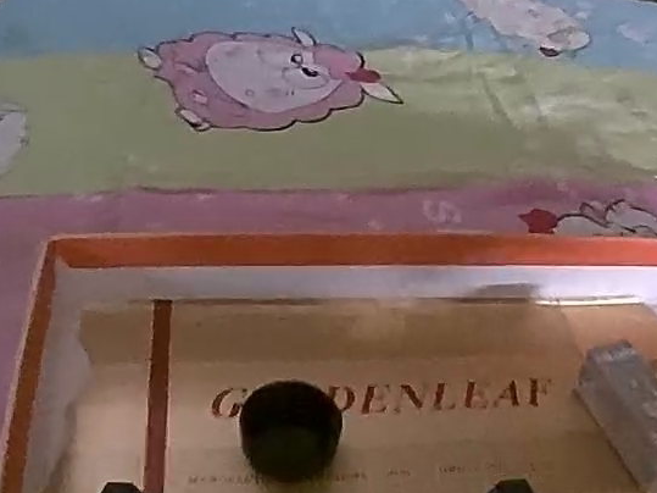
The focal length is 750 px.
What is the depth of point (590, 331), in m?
0.270
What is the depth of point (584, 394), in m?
0.244
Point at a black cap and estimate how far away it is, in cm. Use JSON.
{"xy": [293, 428], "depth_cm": 22.0}
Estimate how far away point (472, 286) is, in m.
0.270
